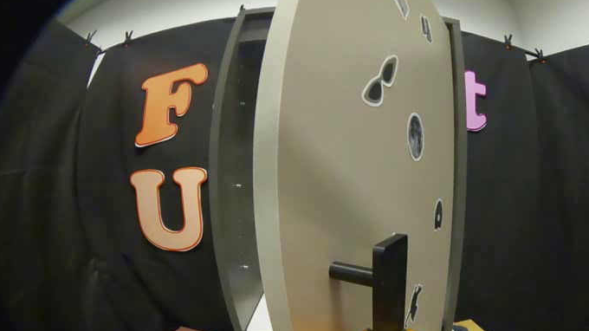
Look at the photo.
Q1. camera to pixel <212, 38> distance pls
I need it in inches. A rough figure will do. Format: JSON
A1. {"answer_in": 39}

Q2. camera to pixel <455, 205> distance pls
I need it in inches. A rough figure will do. Format: JSON
A2. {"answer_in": 15}

Q3. camera to pixel <546, 287> distance pls
I need it in inches. A rough figure will do. Format: JSON
A3. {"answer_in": 29}

Q4. camera to pixel <253, 297> distance pls
I need it in inches. A rough figure will do. Format: JSON
A4. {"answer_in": 19}

Q5. camera to pixel <250, 240> distance pls
I need it in inches. A rough figure will do. Format: JSON
A5. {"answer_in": 21}

Q6. camera to pixel <210, 262> distance pls
I need it in inches. A rough figure will do. Format: JSON
A6. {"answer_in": 34}

Q7. How far into the scene is pixel <540, 321>, counting from the camera (inches)? A rough figure will do. Format: JSON
A7. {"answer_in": 28}

